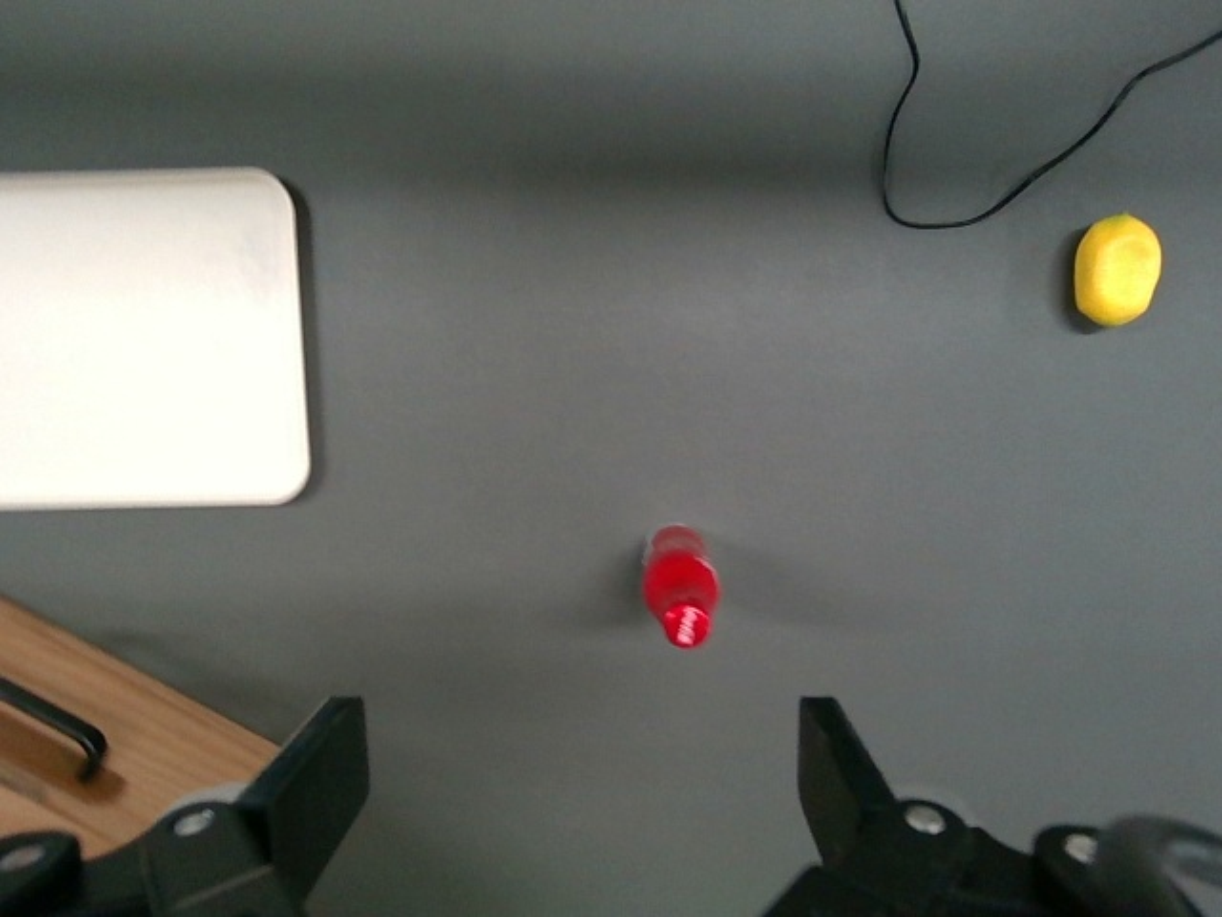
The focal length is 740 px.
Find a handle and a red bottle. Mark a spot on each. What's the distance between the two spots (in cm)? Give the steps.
Handle: at (14, 696), depth ≈ 50.4 cm
Red bottle: at (680, 587), depth ≈ 46.3 cm
Offset across the image ≈ 46.4 cm
Depth offset = 50.4 - 46.3 = 4.1 cm
Straight-line distance = sqrt(offset across the image^2 + depth offset^2) = sqrt(46.4^2 + 4.1^2) = 46.6 cm
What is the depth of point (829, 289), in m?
0.59
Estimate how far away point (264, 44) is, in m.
0.58
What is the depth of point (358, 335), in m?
0.60
